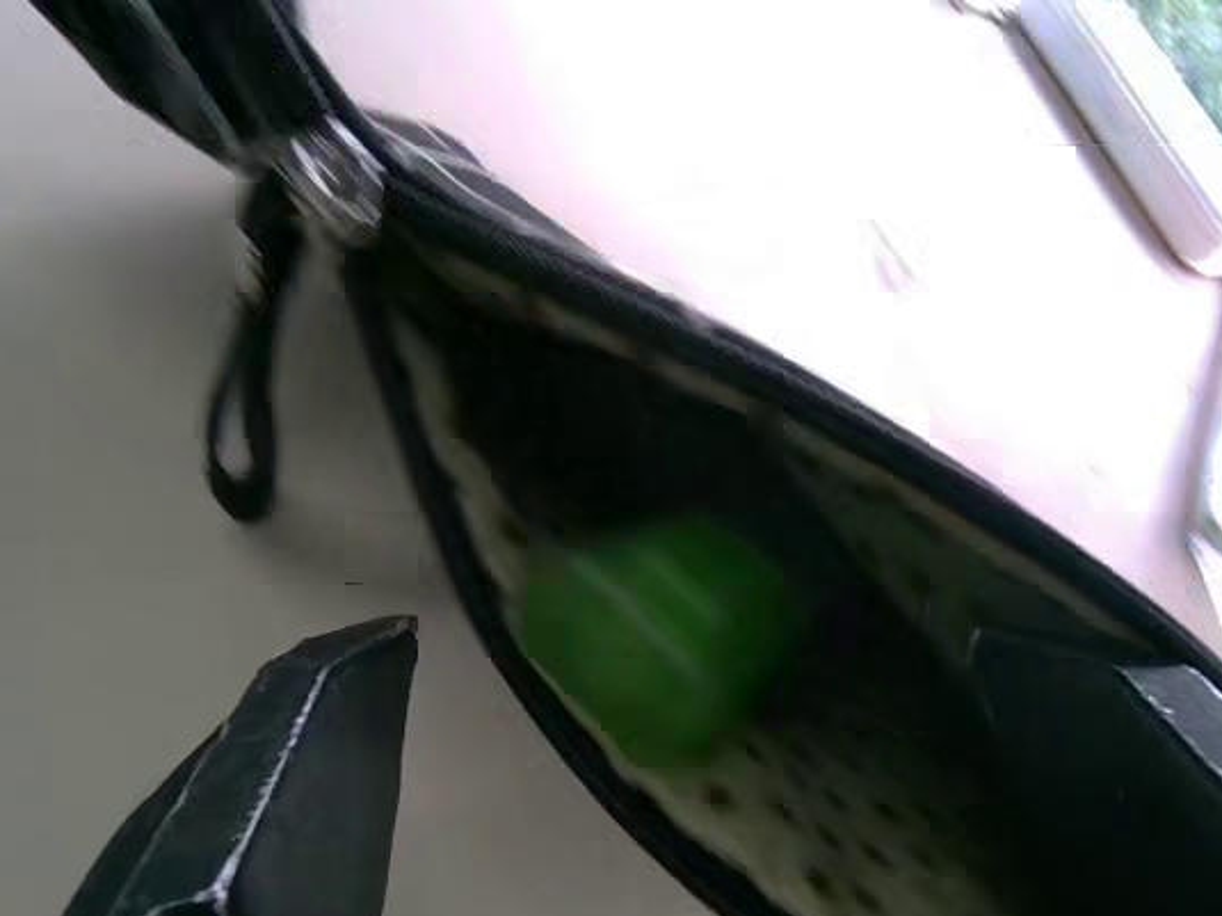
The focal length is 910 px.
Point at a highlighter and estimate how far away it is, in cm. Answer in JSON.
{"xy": [661, 627], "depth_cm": 11.3}
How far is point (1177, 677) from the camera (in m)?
0.07
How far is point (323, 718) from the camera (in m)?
0.07
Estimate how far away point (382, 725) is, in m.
0.09
